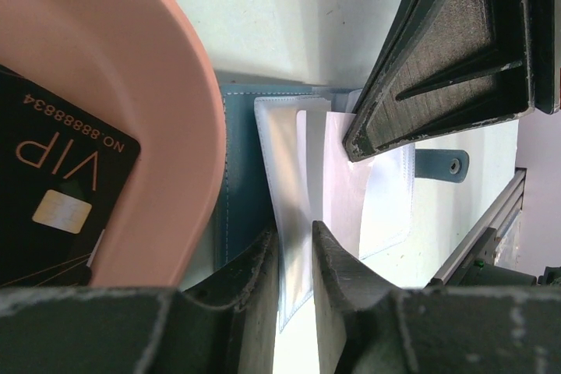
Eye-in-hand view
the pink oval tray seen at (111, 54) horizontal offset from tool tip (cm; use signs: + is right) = -4.7
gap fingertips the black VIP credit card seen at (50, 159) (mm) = 93
